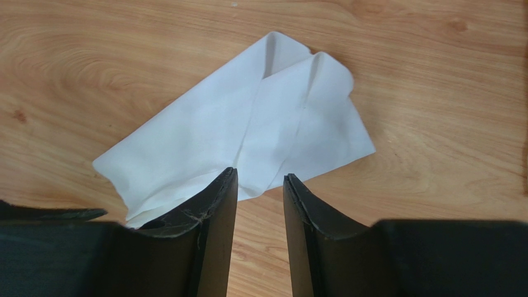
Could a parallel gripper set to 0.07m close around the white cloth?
no
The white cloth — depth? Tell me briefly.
I'd estimate 0.190m.
